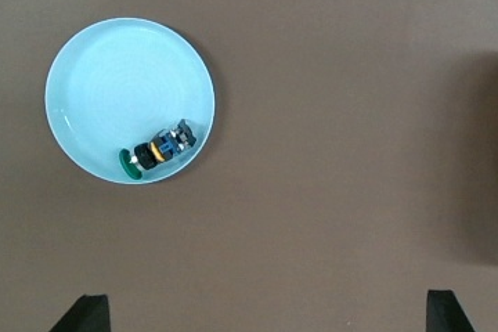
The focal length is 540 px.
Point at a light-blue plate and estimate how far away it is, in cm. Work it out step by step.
Position in the image: (129, 96)
Opposite edges: (44, 100), (215, 100)
Apparent span = 215 - 44 = 171 px
Real span ≈ 18.6 cm
Distance = focal length * real span / apparent span = 540 * 18.6 / 171 = 58.7 cm
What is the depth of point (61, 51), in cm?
57.5
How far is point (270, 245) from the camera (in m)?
0.633
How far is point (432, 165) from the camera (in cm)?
62.6
